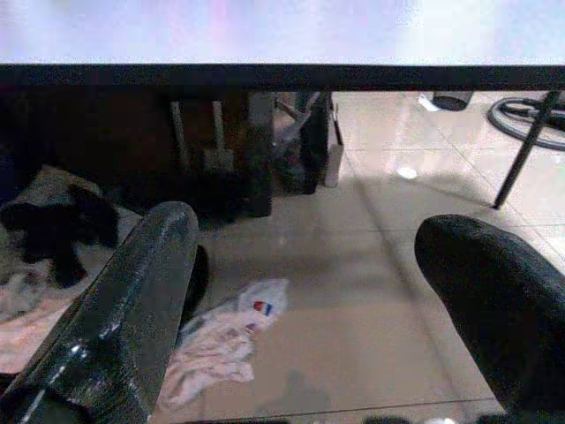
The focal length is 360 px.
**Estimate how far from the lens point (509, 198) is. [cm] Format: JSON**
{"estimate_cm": 124.8}

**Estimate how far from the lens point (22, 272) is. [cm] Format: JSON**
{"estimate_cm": 65.3}

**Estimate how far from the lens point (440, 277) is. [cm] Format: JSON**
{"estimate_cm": 9.8}

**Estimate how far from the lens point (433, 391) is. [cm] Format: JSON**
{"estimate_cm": 75.2}

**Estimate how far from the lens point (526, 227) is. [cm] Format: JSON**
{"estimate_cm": 113.8}

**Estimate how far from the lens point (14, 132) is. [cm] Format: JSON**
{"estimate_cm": 91.4}

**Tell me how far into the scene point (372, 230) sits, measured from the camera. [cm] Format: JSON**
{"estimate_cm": 111.8}

